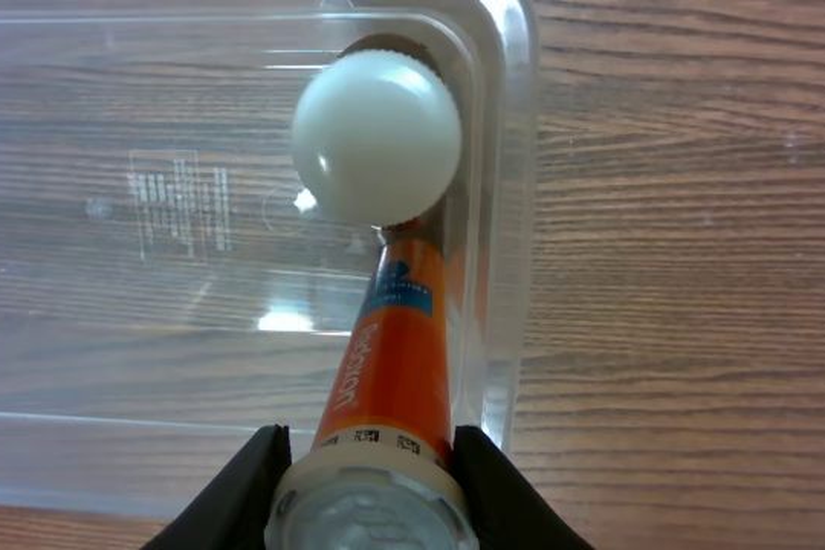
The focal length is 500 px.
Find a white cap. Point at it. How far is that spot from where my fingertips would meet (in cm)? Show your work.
Where the fingertips would meet: pixel (365, 455), depth ≈ 9.5 cm
White cap: pixel (376, 119), depth ≈ 8.3 cm
Ahead = object depth - fingertip depth = 8.3 - 9.5 = -1.2 cm
Right of the fingertips ≈ 0.2 cm
Down from the fingertips ≈ -6.1 cm
Total distance = sqrt(ahead^2 + right^2 + down^2) = sqrt((-1.2)^2 + 0.2^2 + (-6.1)^2) = 6.2 cm
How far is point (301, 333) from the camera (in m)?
0.224
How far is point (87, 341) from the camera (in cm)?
23.7
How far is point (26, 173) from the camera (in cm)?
21.5
